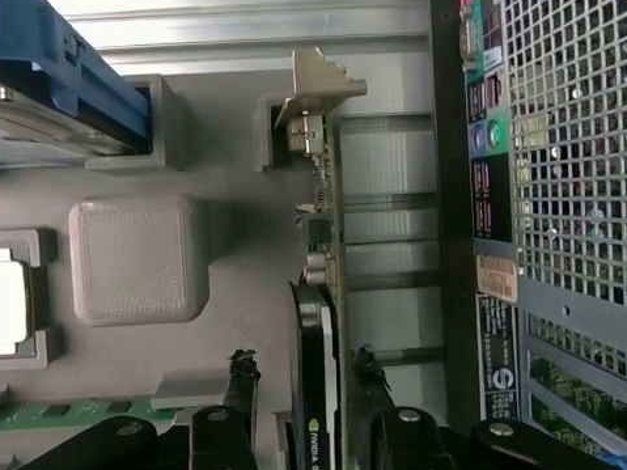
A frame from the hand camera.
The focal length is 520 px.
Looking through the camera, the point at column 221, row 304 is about ten inches away.
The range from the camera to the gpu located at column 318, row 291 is seven inches.
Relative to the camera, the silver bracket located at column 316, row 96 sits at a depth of five inches.
